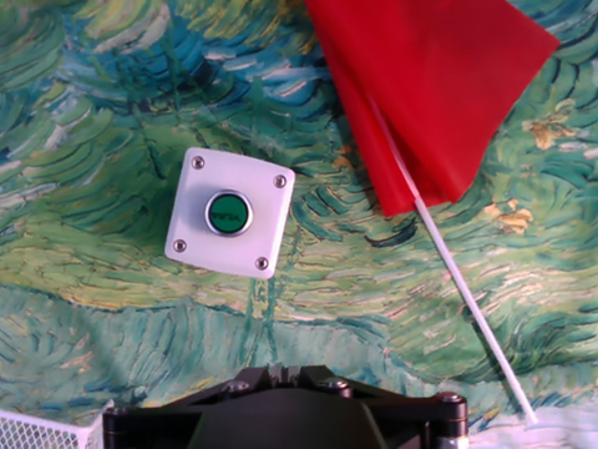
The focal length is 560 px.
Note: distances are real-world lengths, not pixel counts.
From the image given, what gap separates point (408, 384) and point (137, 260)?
22.7 centimetres

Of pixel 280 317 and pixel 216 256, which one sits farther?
pixel 280 317

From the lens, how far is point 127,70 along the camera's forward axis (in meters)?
0.42

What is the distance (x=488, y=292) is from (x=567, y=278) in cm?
6.2

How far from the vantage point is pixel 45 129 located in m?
0.41

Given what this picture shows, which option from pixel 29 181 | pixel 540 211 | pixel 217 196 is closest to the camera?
pixel 217 196

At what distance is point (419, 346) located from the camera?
0.43m

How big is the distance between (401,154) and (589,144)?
0.487ft

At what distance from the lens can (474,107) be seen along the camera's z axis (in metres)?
0.43

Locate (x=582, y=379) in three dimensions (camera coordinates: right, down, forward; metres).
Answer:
(0.220, 0.120, 0.441)

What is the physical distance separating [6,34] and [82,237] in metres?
0.16

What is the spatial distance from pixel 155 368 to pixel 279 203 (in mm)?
169

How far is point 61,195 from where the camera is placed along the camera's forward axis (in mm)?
414

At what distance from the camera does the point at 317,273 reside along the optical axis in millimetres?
430

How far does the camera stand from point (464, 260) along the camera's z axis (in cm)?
43.7

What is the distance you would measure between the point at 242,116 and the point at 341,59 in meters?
0.08

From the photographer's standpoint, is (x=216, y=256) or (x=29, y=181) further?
(x=29, y=181)

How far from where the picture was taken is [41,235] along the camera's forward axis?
0.41 m

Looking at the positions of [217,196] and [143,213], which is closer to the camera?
[217,196]

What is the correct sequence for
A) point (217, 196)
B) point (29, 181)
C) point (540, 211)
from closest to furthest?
point (217, 196)
point (29, 181)
point (540, 211)

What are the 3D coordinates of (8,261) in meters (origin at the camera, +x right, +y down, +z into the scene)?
(-0.214, 0.027, 0.411)

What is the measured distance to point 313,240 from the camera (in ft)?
1.41

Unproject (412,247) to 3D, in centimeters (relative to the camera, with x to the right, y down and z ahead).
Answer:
(8.7, 1.8, 43.2)
